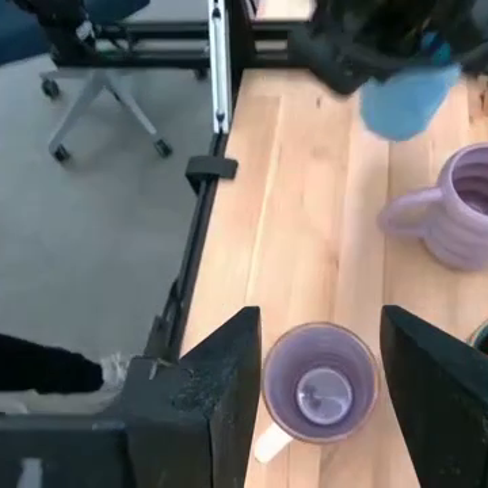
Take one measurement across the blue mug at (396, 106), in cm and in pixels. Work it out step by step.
True span ≈ 7.5 cm
Edge pixels: (361, 113), (445, 98)
Apparent span = sqrt((445 - 361)^2 + (113 - 98)^2) = 85 px
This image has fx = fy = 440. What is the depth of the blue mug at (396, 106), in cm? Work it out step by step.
Depth = focal length * true span / apparent span = 440 * 7.5 / 85 = 38.8 cm
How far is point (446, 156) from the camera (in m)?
0.505
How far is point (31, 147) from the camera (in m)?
1.683
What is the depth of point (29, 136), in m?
1.709
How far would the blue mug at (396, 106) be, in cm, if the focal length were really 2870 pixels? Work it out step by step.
Depth = focal length * true span / apparent span = 2870 * 7.5 / 85 = 253.2 cm
